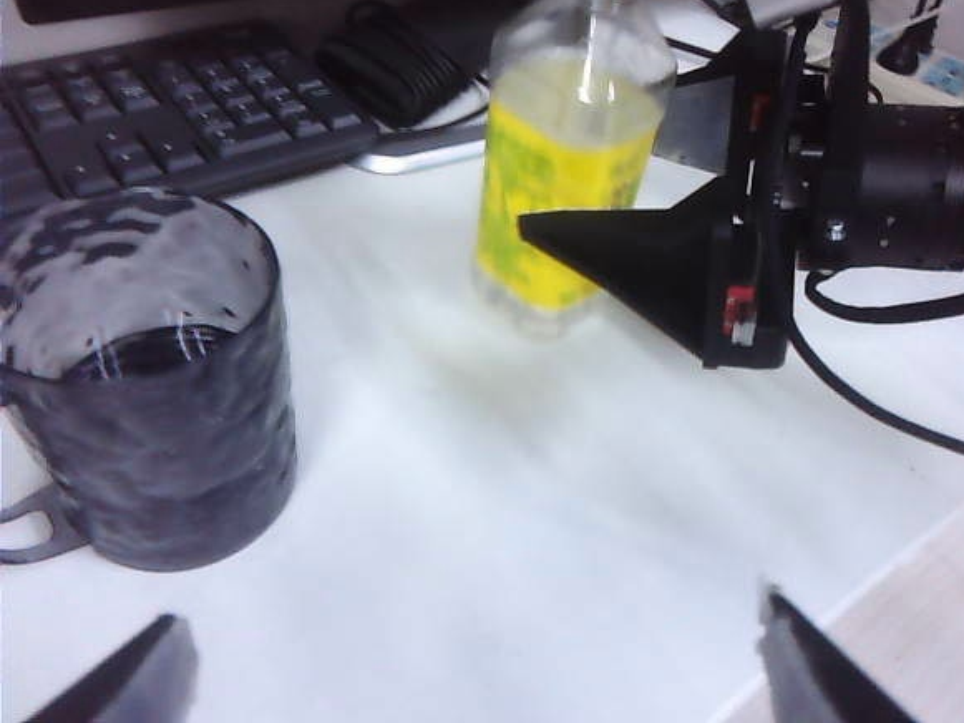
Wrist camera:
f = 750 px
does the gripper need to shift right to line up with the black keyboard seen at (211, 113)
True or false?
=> False
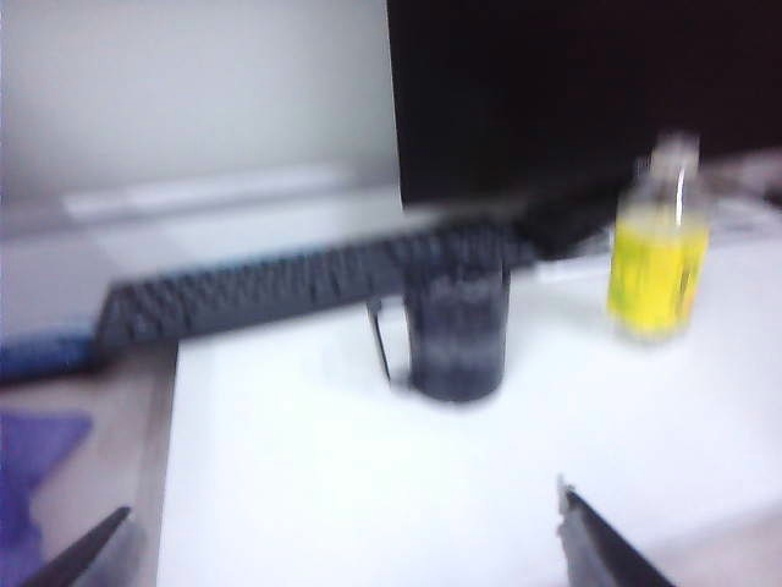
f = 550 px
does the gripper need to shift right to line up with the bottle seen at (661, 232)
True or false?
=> True
